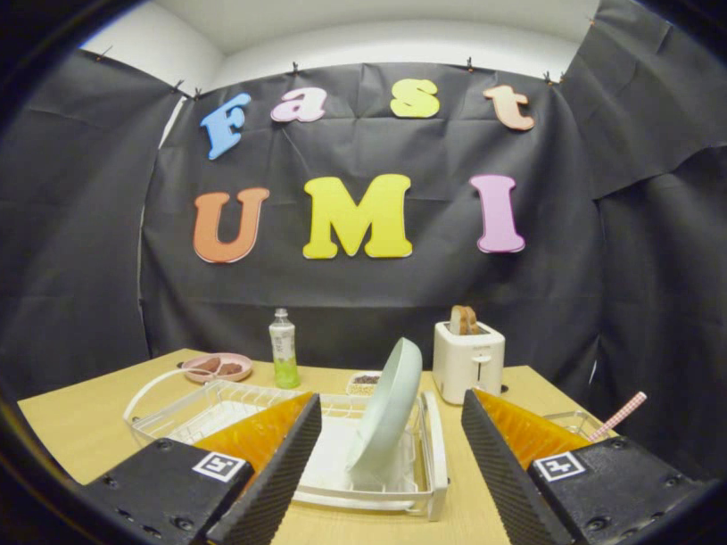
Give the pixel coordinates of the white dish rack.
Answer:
(432,454)

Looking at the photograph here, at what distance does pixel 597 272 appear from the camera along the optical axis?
781 mm

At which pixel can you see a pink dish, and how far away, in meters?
[219, 367], 0.689 meters

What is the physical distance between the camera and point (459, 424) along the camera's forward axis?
421 mm

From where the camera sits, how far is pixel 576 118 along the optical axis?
31.14 inches

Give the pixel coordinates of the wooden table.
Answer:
(76, 428)

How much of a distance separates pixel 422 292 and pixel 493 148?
0.67 meters

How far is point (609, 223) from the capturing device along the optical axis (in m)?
0.72

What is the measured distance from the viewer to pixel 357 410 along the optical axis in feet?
1.60

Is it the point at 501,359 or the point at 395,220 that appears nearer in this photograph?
the point at 501,359

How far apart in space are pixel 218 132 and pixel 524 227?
4.123 ft

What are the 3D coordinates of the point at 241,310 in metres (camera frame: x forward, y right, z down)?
(0.899, -0.414, 0.142)

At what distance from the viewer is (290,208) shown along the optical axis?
0.92 metres

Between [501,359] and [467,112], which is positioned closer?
[501,359]

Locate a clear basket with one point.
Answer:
(575,421)

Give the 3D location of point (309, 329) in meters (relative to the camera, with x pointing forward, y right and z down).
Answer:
(0.886, -0.175, 0.205)

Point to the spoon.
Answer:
(621, 414)

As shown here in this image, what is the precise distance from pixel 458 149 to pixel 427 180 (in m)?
0.20

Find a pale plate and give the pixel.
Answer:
(388,414)

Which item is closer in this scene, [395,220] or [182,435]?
[182,435]

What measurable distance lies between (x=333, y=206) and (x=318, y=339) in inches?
19.25

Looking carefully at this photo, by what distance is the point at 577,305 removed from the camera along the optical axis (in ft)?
2.60

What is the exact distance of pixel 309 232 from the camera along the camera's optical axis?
0.91 m
